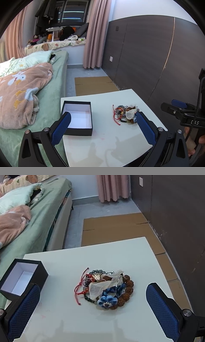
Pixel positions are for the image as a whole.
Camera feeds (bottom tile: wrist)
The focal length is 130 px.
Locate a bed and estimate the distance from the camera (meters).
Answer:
(39, 228), 0.616 meters

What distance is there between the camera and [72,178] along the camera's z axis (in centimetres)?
149.1

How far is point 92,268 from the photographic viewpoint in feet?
1.215

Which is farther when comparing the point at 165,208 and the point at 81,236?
the point at 81,236

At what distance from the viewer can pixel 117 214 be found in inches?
57.33

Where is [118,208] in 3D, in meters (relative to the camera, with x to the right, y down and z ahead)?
(0.208, -0.621, 1.565)

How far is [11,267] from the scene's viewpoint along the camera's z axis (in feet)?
1.062

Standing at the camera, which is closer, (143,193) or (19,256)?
(19,256)

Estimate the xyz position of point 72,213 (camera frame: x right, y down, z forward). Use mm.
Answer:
(-387, -583, 1621)

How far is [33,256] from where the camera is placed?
0.431 m

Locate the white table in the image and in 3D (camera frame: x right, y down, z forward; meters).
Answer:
[90,336], at (-0.022, 0.162, 0.242)

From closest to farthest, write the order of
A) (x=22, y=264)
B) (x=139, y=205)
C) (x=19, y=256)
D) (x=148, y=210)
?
(x=22, y=264) < (x=19, y=256) < (x=148, y=210) < (x=139, y=205)

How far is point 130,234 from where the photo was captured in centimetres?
117.7

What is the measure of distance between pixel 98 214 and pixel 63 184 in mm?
547

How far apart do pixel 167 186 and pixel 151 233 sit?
490mm

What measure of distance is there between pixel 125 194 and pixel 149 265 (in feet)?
5.046

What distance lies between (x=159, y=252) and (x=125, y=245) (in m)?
0.671

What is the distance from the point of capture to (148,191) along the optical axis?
1.089 meters

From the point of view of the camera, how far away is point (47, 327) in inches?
10.07
